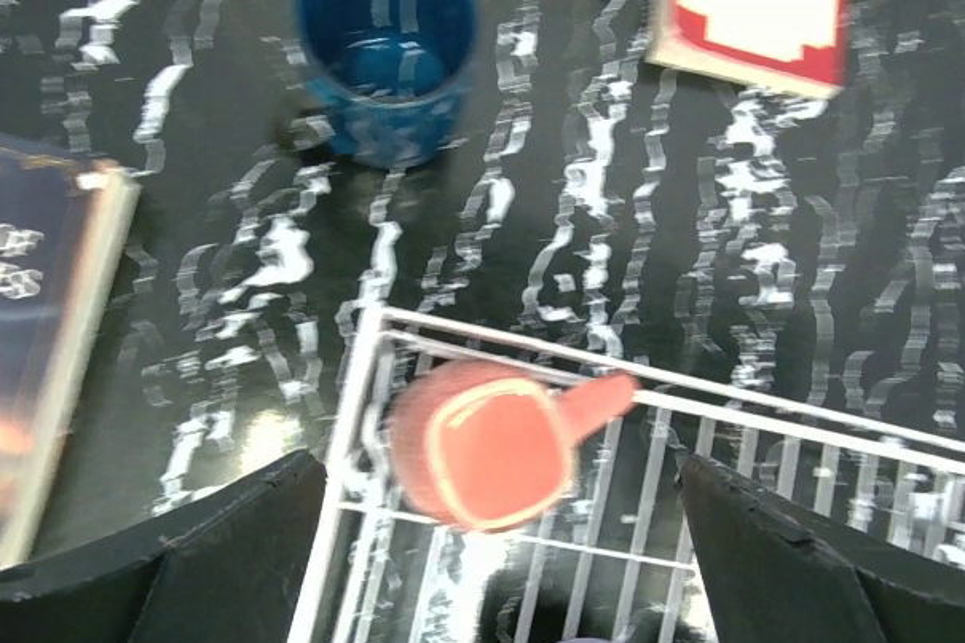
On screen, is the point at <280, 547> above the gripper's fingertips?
no
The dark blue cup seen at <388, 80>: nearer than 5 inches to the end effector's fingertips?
no
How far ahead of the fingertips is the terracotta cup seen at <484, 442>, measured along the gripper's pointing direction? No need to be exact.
2 inches
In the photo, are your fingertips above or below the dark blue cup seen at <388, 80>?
below
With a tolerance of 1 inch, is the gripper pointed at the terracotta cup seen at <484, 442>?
no
